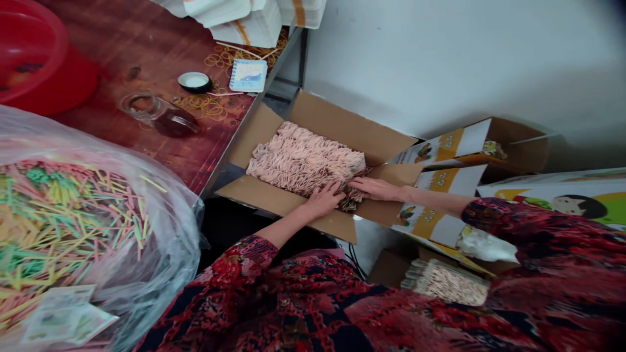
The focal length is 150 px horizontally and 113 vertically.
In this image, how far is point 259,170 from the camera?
1.573 feet

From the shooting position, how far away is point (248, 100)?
0.375 metres

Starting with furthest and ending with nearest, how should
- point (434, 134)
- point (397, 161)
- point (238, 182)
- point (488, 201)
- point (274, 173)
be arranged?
point (397, 161), point (434, 134), point (274, 173), point (238, 182), point (488, 201)

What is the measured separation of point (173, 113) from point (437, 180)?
101.5 centimetres

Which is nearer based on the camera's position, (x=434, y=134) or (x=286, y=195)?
(x=286, y=195)

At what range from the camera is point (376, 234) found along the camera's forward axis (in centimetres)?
102.2

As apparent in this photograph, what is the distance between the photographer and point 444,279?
658 millimetres

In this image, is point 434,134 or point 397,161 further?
point 397,161

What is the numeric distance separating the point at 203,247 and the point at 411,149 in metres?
1.238

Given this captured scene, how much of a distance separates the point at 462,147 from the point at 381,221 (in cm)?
65.6

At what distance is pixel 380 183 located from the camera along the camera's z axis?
1.344 feet

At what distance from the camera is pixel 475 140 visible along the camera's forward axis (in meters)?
0.629

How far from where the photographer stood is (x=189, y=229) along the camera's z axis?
313 millimetres

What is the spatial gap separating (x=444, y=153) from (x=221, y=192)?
975 mm

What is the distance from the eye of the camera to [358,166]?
55.2 centimetres

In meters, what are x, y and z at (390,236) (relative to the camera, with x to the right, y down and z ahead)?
(0.581, 0.567, 1.074)

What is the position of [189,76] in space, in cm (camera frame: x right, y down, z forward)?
(-26.7, -29.7, 34.1)

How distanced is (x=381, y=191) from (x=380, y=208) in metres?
0.067

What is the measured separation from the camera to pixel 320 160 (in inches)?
20.35

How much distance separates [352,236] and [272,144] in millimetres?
430

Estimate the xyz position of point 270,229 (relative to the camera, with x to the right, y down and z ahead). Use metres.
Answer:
(-0.073, 0.137, 0.292)

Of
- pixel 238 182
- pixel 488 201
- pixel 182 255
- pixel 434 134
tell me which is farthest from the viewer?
pixel 434 134

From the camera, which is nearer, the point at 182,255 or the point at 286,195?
the point at 182,255
